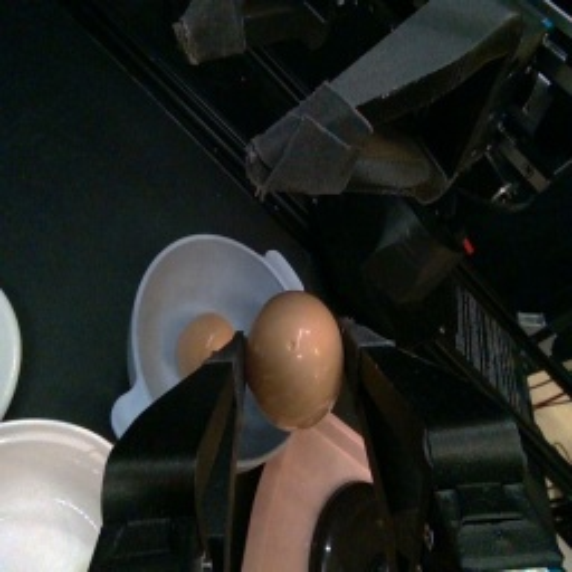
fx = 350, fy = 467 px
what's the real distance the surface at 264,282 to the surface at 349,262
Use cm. 13.3 centimetres
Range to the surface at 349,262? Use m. 0.385 metres
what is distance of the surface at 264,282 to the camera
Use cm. 28.6 centimetres
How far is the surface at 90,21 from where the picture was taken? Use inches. 14.3 inches
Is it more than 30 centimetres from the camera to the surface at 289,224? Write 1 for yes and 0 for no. 1
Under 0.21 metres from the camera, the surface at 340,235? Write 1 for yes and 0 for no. 0
